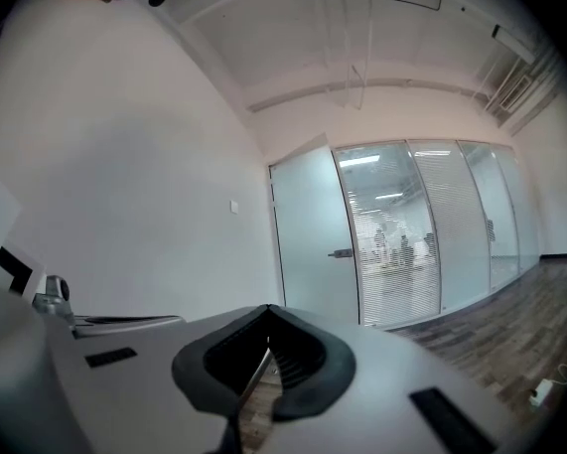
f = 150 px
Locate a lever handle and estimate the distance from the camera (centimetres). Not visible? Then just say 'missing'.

(342, 254), 136 cm

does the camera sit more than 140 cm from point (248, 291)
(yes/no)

No

